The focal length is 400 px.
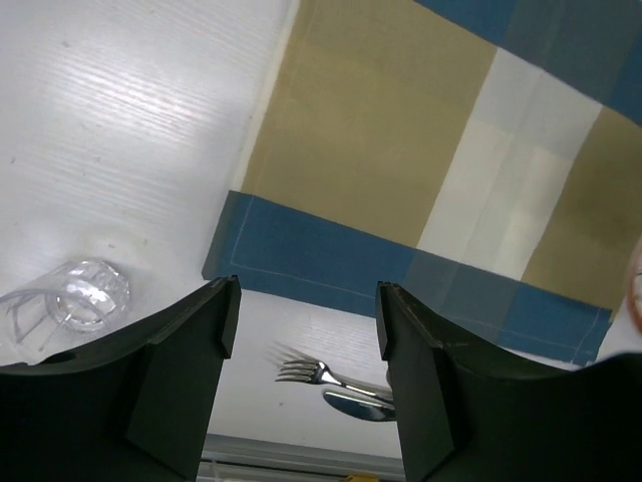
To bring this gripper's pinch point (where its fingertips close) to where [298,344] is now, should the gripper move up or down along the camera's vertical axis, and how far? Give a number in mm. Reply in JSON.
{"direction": "down", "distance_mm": 81}

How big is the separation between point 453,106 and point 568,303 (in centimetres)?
27.4

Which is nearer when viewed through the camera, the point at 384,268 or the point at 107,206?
the point at 107,206

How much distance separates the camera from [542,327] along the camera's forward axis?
45.3 cm

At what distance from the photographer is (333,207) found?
354 millimetres

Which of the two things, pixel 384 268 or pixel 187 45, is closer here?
pixel 187 45

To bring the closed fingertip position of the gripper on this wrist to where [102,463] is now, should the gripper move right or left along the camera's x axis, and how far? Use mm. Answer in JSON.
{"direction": "left", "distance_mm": 32}

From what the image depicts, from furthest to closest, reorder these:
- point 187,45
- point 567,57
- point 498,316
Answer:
1. point 498,316
2. point 567,57
3. point 187,45

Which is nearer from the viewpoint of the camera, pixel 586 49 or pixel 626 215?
pixel 586 49

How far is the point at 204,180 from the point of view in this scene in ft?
1.055

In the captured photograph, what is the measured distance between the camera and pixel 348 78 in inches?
12.86

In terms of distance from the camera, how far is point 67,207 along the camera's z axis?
30.3 cm

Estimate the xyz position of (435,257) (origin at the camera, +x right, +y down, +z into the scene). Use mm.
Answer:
(115, 13, 394)

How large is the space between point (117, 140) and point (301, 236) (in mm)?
165

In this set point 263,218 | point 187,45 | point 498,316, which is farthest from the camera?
point 498,316

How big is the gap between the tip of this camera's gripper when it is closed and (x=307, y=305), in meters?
0.229

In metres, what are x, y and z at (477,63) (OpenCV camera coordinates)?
(0.140, -0.162, 0.349)

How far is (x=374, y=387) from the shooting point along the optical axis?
419 millimetres

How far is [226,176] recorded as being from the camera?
325mm

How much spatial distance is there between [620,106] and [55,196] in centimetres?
52.9

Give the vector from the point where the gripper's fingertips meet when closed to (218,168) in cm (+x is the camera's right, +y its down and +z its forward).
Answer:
(-7.8, -7.9, 17.2)

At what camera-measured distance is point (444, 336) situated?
0.091 meters

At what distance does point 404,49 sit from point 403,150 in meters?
0.083

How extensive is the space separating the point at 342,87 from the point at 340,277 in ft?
0.552

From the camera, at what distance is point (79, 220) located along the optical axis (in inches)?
12.10

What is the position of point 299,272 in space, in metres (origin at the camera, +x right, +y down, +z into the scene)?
(-0.020, 0.026, 0.363)

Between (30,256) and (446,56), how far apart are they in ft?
1.250
